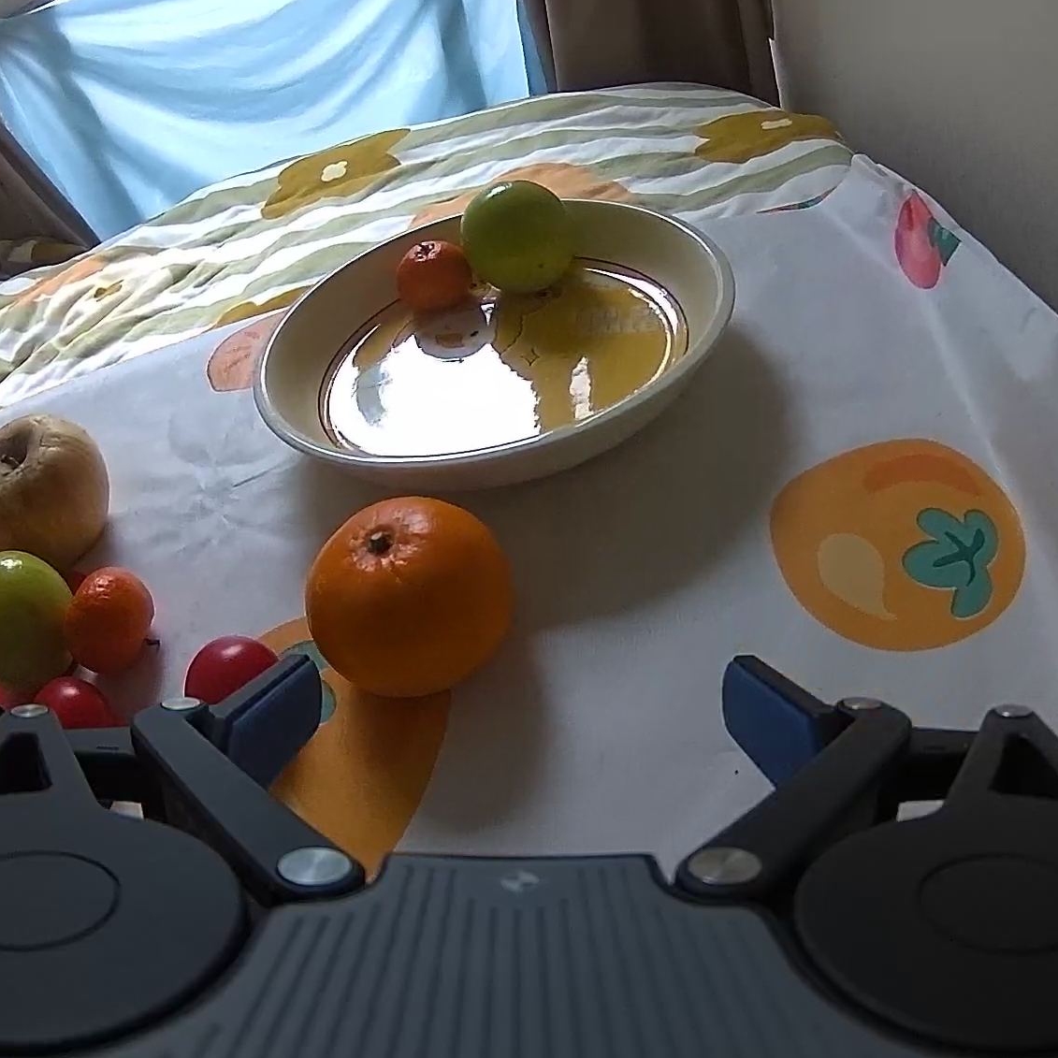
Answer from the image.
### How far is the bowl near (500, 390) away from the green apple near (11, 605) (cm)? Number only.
20.8

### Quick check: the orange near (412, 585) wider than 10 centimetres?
no

